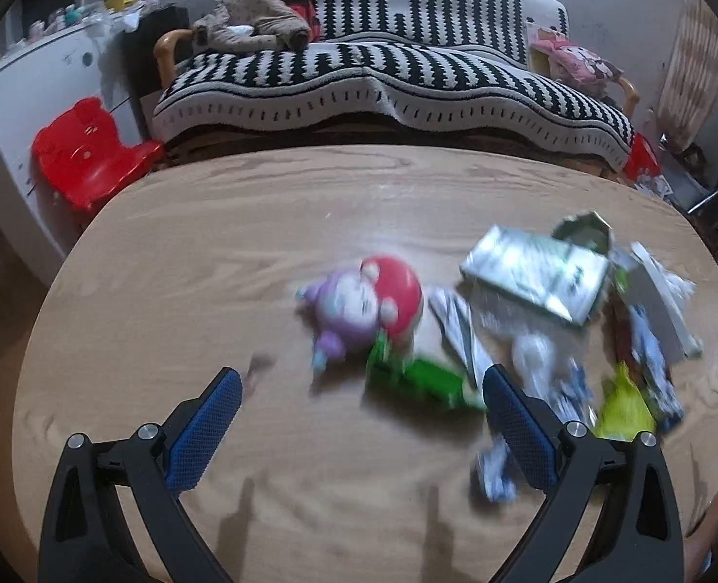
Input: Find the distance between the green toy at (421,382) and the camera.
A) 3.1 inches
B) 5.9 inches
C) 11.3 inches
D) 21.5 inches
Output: B) 5.9 inches
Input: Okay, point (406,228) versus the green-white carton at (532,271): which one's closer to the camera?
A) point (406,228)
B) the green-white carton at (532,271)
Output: B) the green-white carton at (532,271)
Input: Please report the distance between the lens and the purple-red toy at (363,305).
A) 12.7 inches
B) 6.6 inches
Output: B) 6.6 inches
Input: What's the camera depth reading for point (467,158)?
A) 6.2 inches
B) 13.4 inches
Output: B) 13.4 inches
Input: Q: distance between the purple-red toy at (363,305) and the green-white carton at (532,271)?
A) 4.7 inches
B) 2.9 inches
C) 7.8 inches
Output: A) 4.7 inches
